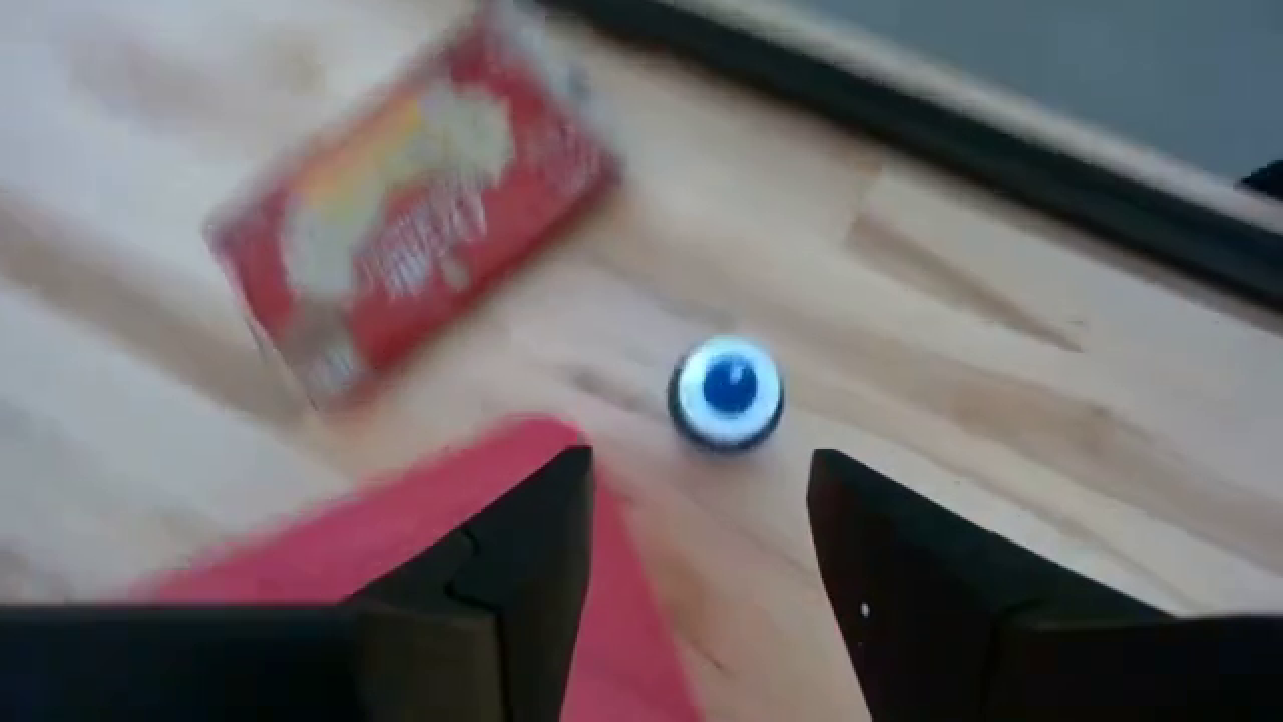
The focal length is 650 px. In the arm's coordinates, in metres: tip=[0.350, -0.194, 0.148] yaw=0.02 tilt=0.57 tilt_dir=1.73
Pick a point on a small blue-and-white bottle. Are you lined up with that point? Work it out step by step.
Small blue-and-white bottle: at (726, 392)
Where the gripper would land: (703, 489)
Error right in the picture: about 0.006 m
Error up in the picture: about 0.024 m
Picture right, in the arm's axes = (cos(yaw), sin(yaw)) = (cos(0.02), sin(0.02)) = (1.000, 0.020)
Picture up, in the arm's axes = (-sin(yaw), cos(yaw)) = (-0.020, 1.000)
Move = error right * picture right + error up * picture up = 0.006 * (1.000, 0.020) + 0.024 * (-0.020, 1.000) = (0.006, 0.024) m
Goal = tip + move = (0.350, -0.194) + (0.006, 0.024) = (0.356, -0.170) m
Length of the move = sqrt(0.006^2 + 0.024^2) = 0.025 m
Lined up (within 0.02 m)? 0.025 >= 0.02, so no
